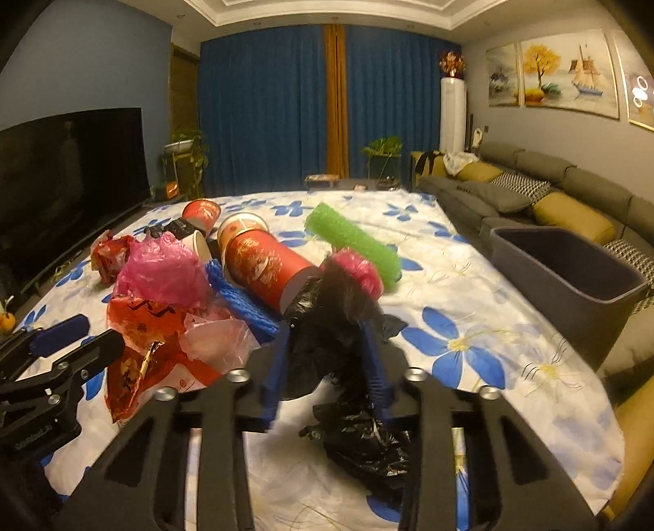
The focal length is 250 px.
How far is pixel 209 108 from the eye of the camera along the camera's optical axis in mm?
2583

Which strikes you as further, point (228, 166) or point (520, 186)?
point (228, 166)

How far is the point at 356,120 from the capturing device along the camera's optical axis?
2770 millimetres

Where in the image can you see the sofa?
(572,196)

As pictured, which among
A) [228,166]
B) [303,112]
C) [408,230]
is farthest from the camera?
[228,166]

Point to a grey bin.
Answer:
(568,278)

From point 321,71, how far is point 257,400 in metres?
3.425

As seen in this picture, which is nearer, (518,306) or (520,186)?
(518,306)

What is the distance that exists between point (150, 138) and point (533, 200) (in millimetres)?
3190

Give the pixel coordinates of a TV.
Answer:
(69,172)

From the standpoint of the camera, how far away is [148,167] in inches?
68.74

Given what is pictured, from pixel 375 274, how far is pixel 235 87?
3.450m

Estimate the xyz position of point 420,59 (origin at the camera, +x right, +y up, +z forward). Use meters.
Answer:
(1.242, 2.724, 2.296)

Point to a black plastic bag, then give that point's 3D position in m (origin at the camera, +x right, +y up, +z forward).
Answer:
(331, 322), at (0.003, -0.024, 0.111)

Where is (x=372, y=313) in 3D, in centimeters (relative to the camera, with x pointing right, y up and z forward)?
(2.2, -2.2, 11.8)

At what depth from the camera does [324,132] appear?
2848 millimetres

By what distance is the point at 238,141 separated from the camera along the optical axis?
9.331 ft

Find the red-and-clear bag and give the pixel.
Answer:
[151, 339]

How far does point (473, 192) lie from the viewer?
1.664 meters

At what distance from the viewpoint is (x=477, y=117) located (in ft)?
7.792

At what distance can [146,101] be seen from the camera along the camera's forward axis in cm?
148.5

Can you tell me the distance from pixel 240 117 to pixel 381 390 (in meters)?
3.454
